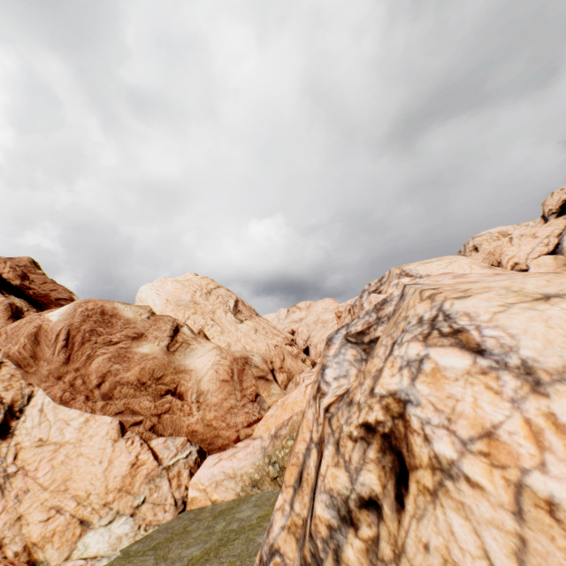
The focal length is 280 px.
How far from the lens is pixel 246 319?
30594mm

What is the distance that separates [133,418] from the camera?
18.0m

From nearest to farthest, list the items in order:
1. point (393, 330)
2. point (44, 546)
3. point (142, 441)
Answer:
1. point (393, 330)
2. point (44, 546)
3. point (142, 441)

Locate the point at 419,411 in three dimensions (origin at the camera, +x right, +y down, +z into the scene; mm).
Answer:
(2414, 2273, 5000)

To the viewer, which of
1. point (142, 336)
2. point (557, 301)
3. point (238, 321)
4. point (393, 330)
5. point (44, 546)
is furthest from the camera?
point (238, 321)

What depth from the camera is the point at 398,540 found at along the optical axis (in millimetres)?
4727

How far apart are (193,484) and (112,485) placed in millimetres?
4050

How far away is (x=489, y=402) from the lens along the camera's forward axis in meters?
4.31

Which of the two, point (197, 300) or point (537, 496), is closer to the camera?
point (537, 496)

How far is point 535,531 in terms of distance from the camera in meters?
3.32

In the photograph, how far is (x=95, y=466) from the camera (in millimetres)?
14875

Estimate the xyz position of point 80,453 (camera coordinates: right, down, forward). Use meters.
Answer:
(-11.09, 9.31, 15.47)

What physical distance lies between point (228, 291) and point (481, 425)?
98.4ft

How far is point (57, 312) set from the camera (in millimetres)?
19766

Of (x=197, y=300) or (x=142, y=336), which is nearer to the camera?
(x=142, y=336)

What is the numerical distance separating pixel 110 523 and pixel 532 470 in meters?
17.1

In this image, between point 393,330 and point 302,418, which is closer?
point 393,330

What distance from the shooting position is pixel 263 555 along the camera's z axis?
7.48 metres

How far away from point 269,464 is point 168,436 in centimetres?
742

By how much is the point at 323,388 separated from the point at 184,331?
16.4m

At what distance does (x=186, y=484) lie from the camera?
15.9 m

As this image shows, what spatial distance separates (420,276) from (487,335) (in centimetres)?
2577

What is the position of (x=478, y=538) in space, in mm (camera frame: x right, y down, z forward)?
(2603, 3406, 3777)
